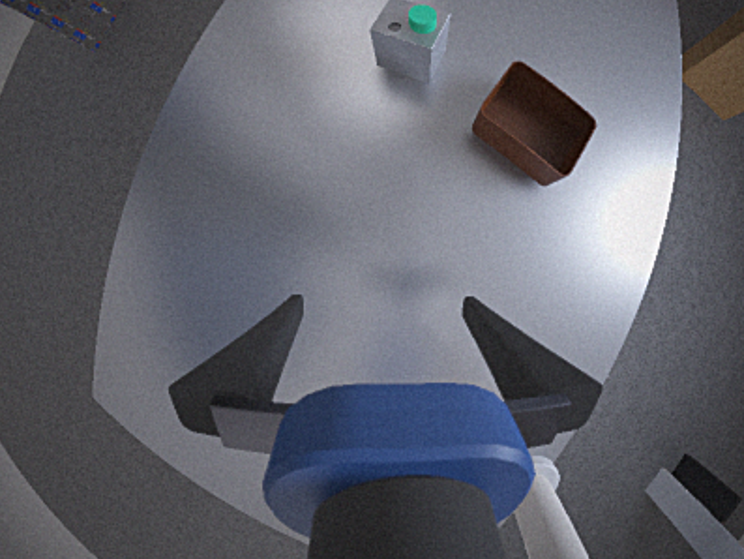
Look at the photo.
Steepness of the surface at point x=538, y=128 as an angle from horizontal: 0°
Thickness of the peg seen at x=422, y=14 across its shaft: 2.8 cm
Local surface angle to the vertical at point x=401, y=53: 0°
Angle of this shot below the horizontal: 82°
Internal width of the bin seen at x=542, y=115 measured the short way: 8.5 cm
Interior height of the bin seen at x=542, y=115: 5.2 cm
